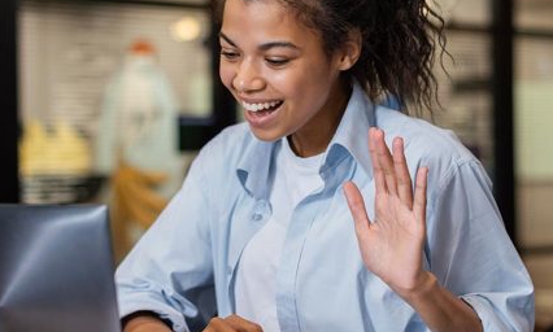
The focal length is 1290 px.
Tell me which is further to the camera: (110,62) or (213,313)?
(110,62)

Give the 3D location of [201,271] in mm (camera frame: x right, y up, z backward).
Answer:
(-136, -193, -2345)

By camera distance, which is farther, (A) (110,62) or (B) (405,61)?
(A) (110,62)

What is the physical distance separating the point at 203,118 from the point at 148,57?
1.21 ft

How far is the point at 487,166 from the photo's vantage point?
668 centimetres

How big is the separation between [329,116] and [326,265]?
28 centimetres

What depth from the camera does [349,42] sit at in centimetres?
222

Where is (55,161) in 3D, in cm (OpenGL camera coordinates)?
(-88, 2, -507)

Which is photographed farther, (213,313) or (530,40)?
(530,40)

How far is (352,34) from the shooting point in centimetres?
222

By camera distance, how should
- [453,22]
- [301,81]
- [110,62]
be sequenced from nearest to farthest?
1. [301,81]
2. [110,62]
3. [453,22]

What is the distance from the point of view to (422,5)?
234 centimetres

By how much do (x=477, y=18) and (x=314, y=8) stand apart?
14.9ft

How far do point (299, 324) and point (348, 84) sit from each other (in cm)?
44

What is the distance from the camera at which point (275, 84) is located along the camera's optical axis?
212cm

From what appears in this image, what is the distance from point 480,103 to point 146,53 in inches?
80.4

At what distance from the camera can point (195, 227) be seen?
234cm

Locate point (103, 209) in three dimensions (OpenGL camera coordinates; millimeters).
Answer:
(-196, -49, -1447)

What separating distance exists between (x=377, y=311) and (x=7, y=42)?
3115 mm

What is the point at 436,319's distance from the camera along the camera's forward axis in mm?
1898

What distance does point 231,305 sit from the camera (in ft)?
7.56

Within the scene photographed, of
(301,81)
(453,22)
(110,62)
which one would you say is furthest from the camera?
(453,22)

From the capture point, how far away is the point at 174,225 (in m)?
2.35
